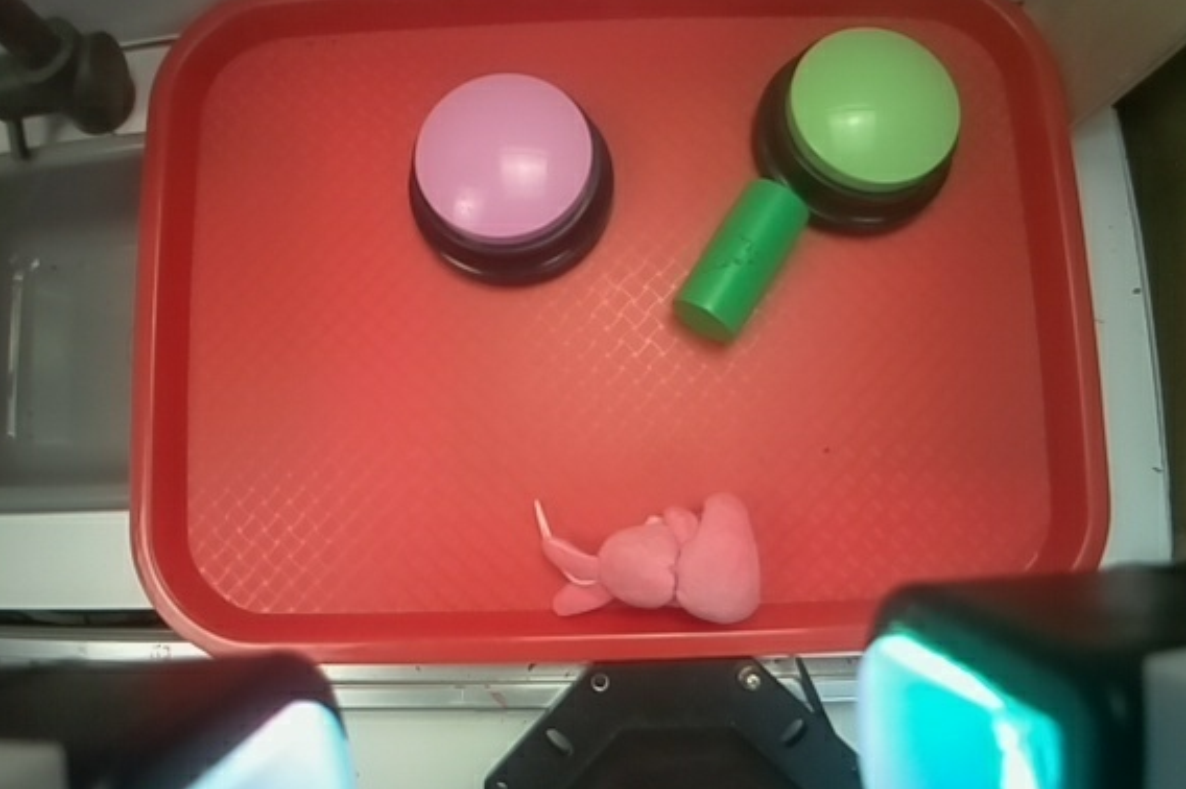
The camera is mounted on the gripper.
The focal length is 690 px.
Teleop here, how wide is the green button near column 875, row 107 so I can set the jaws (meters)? 0.071 meters
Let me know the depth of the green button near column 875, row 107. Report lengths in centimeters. 27.1 centimeters
